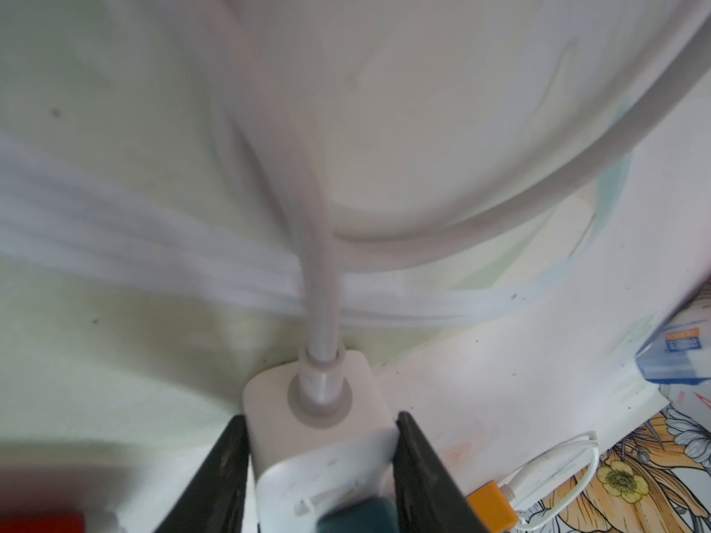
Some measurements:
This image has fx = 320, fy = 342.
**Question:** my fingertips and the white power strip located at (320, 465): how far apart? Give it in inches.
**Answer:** 0.5

